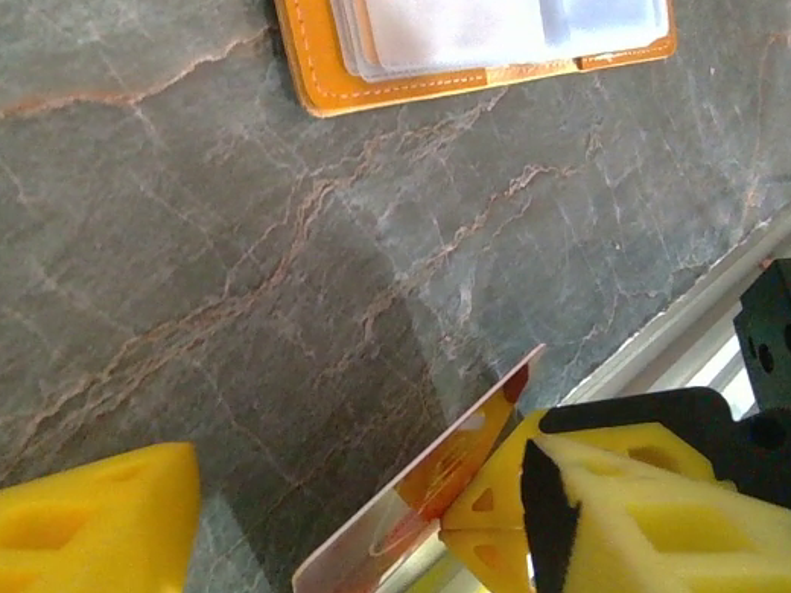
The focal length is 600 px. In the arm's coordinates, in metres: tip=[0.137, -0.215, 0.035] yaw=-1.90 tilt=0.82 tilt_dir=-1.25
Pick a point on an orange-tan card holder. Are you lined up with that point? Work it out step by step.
Orange-tan card holder: at (329, 90)
Spot straight below the gripper: (266, 430)
Error right in the image ≈ 0.009 m
Error up in the image ≈ 0.066 m
Image right, in the arm's axes = (cos(yaw), sin(yaw)) = (cos(-1.90), sin(-1.90)) = (-0.323, -0.946)
Image up, in the arm's axes = (-sin(yaw), cos(yaw)) = (0.946, -0.323)
Move = error right × image right + error up × image up = 0.009 × (-0.323, -0.946) + 0.066 × (0.946, -0.323) = (0.060, -0.030) m
New position = tip + move = (0.137, -0.215) + (0.060, -0.030) = (0.197, -0.245) m
Length of the move = √(0.060² + (-0.030)²) = 0.067 m
Lined up (within 0.02 m)? 0.067 ≥ 0.02, so no
